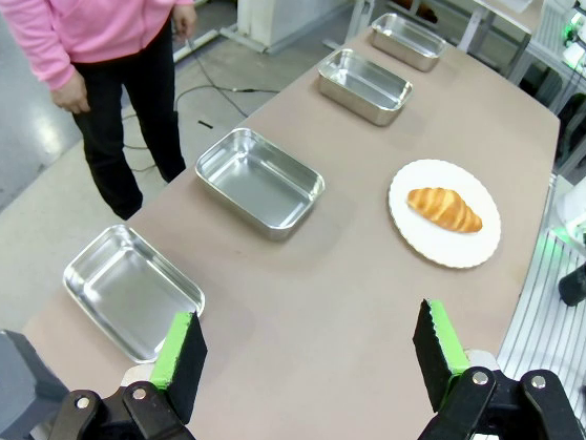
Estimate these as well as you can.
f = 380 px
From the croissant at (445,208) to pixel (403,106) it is 291 mm.
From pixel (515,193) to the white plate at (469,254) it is 230 mm.
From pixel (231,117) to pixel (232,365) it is 1632 mm.
